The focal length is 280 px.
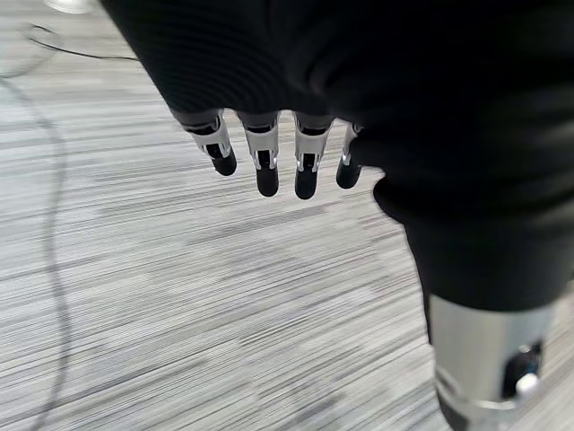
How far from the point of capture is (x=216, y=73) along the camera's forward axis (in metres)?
0.072

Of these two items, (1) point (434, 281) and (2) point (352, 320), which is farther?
(2) point (352, 320)

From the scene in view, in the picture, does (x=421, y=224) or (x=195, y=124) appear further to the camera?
(x=195, y=124)

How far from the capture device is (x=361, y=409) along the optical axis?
1.730ft

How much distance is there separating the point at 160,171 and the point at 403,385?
717 mm

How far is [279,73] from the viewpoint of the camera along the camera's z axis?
6.8cm

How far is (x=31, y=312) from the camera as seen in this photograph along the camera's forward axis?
1.569 feet

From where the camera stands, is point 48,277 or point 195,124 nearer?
point 195,124

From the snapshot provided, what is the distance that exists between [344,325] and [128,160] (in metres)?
0.632

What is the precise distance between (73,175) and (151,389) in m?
0.485

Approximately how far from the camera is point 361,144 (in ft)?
0.203

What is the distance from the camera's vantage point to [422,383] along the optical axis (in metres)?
0.576

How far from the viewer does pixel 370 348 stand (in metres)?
0.586

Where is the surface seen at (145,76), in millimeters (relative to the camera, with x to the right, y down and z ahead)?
(-434, -453, 826)

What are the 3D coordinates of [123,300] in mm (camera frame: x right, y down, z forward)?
(-317, 129, 525)

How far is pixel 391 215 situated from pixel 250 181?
2.247 feet

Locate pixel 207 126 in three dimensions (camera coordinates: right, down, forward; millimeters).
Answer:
(-35, -42, 113)

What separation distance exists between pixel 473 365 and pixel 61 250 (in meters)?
0.681

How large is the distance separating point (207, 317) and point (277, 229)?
0.824 ft

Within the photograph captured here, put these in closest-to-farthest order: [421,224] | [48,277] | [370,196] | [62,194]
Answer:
1. [421,224]
2. [48,277]
3. [62,194]
4. [370,196]

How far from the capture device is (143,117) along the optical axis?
0.750 metres

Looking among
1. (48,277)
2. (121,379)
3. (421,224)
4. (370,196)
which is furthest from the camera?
(370,196)

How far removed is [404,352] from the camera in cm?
60.0
